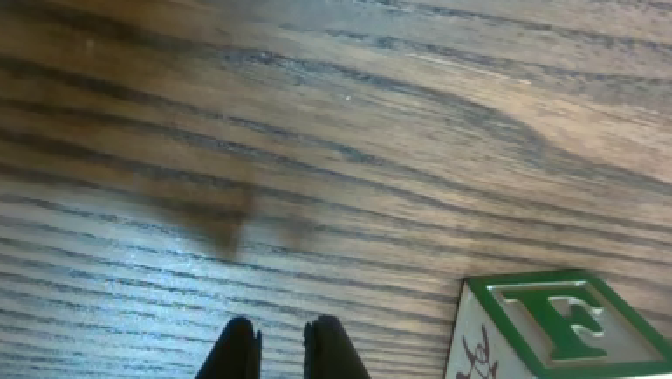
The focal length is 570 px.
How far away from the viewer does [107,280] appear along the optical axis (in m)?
0.103

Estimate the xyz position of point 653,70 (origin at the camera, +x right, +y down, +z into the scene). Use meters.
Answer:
(0.059, -0.022, 0.111)

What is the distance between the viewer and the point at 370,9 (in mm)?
92

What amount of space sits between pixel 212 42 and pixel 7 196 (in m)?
0.044

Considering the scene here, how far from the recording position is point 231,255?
10.7 cm

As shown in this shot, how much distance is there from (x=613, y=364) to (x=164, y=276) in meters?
0.081

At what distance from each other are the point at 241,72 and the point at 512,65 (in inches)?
1.90

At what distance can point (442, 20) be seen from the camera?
0.096 m

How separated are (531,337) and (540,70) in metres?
0.048

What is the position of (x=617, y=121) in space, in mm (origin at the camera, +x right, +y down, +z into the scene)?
(54, -13, 115)

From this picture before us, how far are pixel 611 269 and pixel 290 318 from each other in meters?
0.072

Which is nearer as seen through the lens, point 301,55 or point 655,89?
point 301,55

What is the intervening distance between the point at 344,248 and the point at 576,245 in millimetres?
51

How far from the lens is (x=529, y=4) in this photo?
0.324 feet

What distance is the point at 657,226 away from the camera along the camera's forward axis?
130mm

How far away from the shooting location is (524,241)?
12.3 centimetres

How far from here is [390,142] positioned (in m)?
0.104

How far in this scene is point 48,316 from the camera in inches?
4.09

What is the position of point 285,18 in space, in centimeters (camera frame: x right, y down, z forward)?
(-0.8, -2.8, 8.9)
